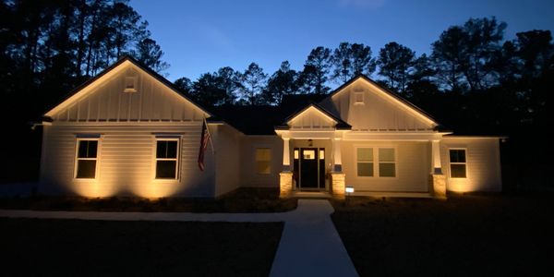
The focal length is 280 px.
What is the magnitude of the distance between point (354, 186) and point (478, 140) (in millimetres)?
7033

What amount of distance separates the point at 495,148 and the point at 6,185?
28208 mm

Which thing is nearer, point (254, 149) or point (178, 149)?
point (178, 149)

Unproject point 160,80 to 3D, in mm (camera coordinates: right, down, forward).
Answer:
(-5064, -2502, 11938)

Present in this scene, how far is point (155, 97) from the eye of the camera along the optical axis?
12.1 meters

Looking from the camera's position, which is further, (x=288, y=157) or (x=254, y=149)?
(x=254, y=149)

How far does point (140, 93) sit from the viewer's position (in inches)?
478

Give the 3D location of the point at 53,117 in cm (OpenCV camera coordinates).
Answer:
(-996, -92, 1224)

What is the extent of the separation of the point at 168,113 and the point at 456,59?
38.2 m

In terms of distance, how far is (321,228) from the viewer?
24.6 ft

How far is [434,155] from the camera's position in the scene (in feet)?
43.6

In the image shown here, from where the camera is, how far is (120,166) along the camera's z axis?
1190 centimetres

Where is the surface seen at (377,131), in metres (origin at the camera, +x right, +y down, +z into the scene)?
(4.97, -0.34, 13.66)

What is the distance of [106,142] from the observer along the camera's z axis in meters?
12.1

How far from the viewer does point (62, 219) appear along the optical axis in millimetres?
8523

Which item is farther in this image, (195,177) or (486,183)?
(486,183)

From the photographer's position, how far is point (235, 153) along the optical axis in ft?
49.2

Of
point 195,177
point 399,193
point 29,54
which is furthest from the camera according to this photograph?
point 29,54

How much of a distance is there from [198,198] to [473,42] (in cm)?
3992

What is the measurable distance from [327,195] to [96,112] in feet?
36.2

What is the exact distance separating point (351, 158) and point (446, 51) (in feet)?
102

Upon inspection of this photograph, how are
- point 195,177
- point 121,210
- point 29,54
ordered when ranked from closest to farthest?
point 121,210 → point 195,177 → point 29,54

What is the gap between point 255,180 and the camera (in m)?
15.7
